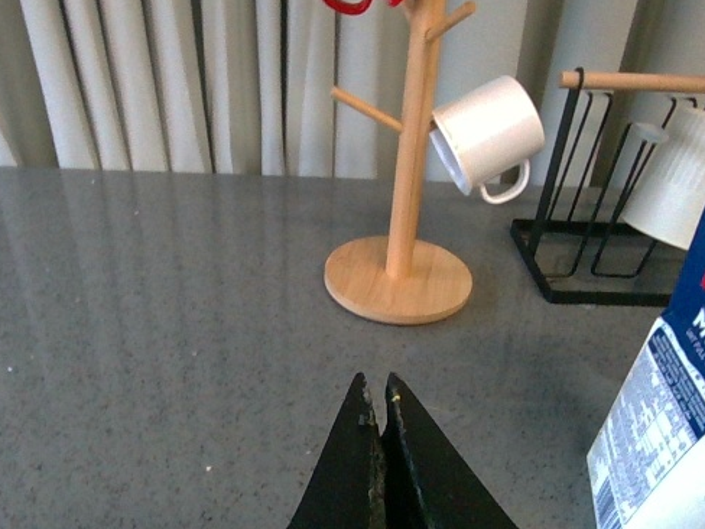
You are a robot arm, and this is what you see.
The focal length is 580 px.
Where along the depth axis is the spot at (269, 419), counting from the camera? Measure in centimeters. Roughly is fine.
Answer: Around 37 cm.
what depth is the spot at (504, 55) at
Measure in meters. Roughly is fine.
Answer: Around 0.63 m.
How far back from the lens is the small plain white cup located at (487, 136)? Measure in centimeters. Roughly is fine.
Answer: Around 42 cm.
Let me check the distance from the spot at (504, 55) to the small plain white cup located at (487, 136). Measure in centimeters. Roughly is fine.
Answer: Around 25 cm.
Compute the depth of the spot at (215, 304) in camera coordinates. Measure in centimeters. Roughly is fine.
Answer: Around 47 cm.
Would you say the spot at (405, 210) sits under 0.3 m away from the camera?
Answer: No.
